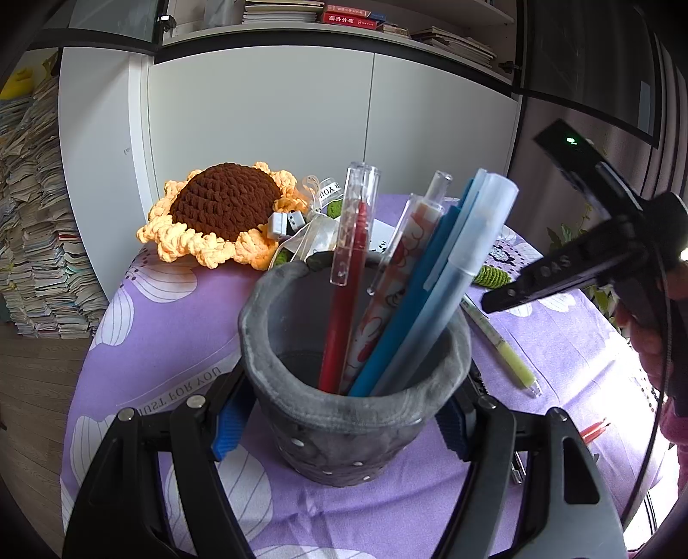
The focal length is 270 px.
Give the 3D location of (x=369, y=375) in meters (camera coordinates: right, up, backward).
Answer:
(0.008, -0.030, -0.082)

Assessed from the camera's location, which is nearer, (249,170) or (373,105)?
(249,170)

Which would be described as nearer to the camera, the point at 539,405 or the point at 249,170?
the point at 539,405

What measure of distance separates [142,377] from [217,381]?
0.114 m

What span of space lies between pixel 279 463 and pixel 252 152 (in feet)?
1.924

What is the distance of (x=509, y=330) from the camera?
209mm

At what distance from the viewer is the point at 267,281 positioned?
84 millimetres

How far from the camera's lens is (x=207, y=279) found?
232 millimetres

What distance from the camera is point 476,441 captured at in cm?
6.2

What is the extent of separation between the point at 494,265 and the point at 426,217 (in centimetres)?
28.4

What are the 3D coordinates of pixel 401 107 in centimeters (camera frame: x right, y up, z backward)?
(13.8, 42.7, -53.7)

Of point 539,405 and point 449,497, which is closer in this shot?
point 449,497

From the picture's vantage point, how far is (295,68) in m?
0.422

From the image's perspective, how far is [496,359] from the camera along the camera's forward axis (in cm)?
18.1

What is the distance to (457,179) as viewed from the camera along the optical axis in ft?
2.323

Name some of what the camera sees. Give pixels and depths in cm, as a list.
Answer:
- pen holder [344, 447]: 6.1 cm
- purple flowered tablecloth [172, 327]: 18.0 cm
- frosted pale-blue pen [469, 258]: 6.4 cm
- red pen [340, 327]: 8.8 cm
- blue pen [409, 310]: 7.4 cm
- crochet sunflower [224, 211]: 22.6 cm

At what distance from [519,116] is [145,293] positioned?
105.2cm

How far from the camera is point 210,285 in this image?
8.90 inches
